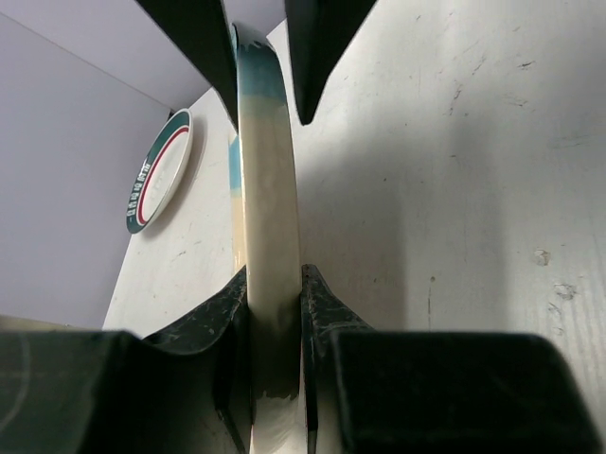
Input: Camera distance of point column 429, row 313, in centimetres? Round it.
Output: 18
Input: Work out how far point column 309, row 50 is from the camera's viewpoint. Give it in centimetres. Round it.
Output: 13
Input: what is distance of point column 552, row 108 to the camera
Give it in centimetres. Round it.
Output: 17
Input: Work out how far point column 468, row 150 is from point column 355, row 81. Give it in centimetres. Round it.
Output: 13
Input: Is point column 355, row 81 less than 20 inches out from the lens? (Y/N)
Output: Y
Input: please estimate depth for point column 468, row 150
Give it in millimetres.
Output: 191
